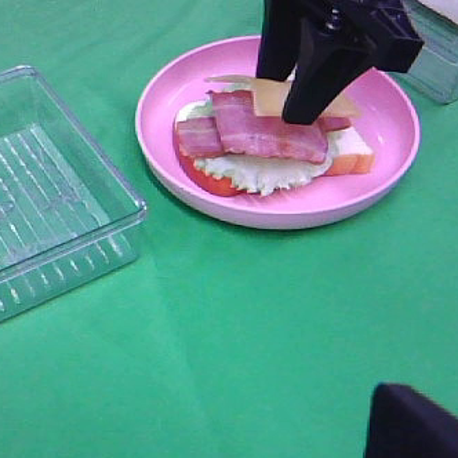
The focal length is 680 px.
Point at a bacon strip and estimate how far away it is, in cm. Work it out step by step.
Position in the image: (247, 134)
Edges: (215, 118), (322, 131)
Apparent size = √((322 - 215)² + (131 - 118)²) = 108 px
Actual size ≈ 7.7 cm
Depth = focal length · actual size / apparent size = 680 · 7.7 / 108 = 48.5 cm
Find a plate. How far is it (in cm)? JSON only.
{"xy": [388, 124], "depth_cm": 52.7}
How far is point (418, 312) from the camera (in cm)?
43.2
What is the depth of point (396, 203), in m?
0.494
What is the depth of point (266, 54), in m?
0.475
